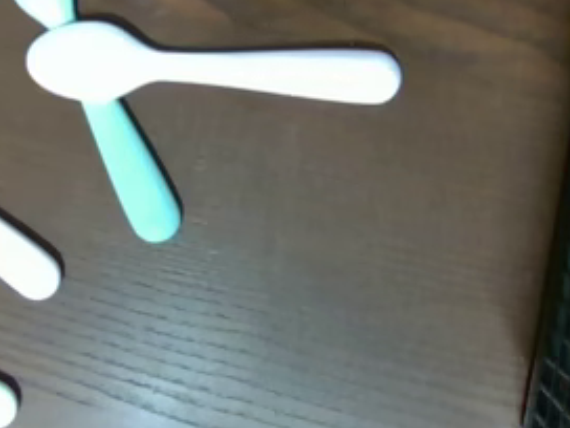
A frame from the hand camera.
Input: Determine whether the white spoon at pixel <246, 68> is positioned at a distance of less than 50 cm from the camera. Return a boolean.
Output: True
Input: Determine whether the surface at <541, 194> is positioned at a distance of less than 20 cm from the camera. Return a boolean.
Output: False
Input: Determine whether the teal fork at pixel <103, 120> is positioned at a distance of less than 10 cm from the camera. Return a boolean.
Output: False
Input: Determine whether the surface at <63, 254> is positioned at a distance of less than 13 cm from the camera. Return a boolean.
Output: False
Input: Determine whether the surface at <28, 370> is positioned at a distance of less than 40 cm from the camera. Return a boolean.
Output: True
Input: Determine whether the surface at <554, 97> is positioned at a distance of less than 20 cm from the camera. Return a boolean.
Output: False
